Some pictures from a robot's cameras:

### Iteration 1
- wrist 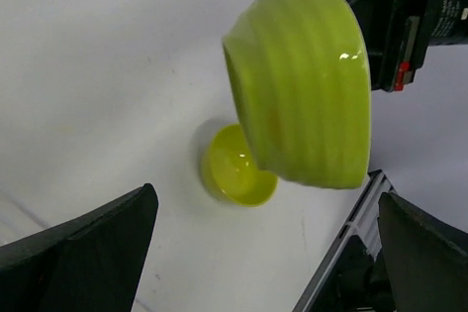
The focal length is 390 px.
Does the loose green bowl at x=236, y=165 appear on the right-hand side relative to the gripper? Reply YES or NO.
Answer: NO
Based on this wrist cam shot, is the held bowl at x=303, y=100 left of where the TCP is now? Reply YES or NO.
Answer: NO
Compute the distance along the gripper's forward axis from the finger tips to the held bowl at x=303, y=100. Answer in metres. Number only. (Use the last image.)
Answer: 0.035

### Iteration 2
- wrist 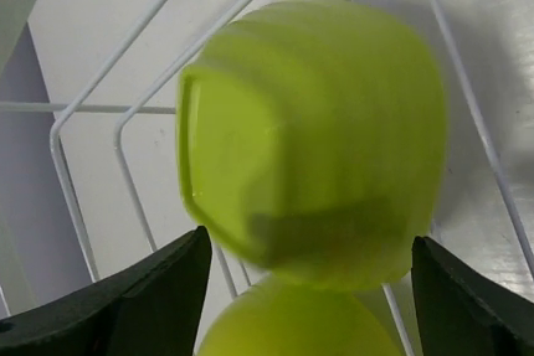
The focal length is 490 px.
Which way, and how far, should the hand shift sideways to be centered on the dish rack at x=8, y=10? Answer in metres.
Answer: 0.078 to the left

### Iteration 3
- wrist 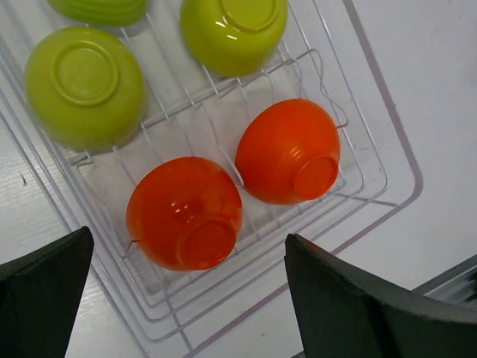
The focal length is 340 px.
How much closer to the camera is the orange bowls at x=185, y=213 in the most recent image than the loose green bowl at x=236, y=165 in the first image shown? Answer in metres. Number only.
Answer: 0.278
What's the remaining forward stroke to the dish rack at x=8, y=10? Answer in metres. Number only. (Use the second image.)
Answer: 0.032
